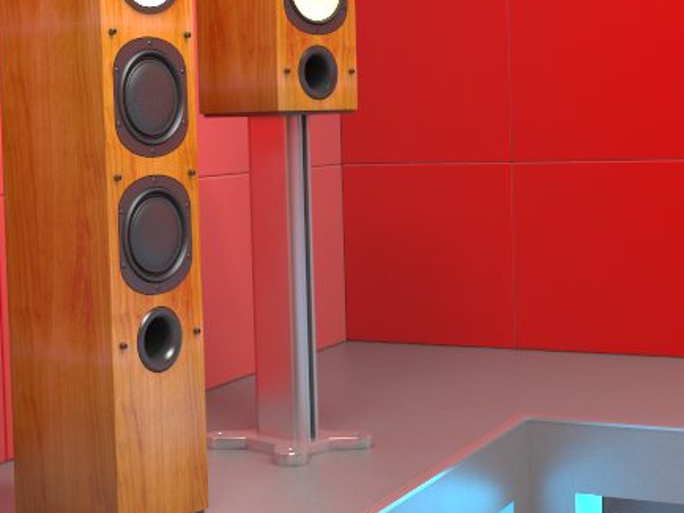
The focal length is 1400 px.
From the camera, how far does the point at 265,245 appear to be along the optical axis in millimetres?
2670

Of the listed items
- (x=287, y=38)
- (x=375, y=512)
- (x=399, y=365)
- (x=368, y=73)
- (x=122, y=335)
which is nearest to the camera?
(x=122, y=335)

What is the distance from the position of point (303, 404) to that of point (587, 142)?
134 centimetres

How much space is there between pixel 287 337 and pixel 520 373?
0.95 metres

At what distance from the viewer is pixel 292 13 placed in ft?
8.26

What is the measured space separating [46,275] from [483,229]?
1.84 meters

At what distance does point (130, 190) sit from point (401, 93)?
186 centimetres

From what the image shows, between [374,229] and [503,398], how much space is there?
920 mm

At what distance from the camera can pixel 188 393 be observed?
86.7 inches

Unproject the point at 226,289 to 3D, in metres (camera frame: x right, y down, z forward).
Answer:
(-0.28, 0.08, 3.37)

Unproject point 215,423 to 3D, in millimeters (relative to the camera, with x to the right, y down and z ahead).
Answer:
(-266, 348, 2935)

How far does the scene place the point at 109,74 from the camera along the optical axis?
6.67 feet

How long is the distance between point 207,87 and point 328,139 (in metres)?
1.23

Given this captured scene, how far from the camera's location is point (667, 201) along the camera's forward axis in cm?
356

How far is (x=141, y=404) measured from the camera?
2.11 m

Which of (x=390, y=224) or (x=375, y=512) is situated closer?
(x=375, y=512)

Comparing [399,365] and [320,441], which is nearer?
[320,441]

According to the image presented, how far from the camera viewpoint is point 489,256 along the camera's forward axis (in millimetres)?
3774

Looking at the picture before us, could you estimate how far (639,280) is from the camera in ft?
11.8

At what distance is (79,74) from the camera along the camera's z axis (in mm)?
2051

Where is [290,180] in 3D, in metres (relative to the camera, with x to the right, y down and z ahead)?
(-0.10, -0.14, 2.61)

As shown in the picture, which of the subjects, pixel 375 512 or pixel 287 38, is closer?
pixel 375 512

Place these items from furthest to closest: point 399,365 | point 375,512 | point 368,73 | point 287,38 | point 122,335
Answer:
point 368,73, point 399,365, point 287,38, point 375,512, point 122,335
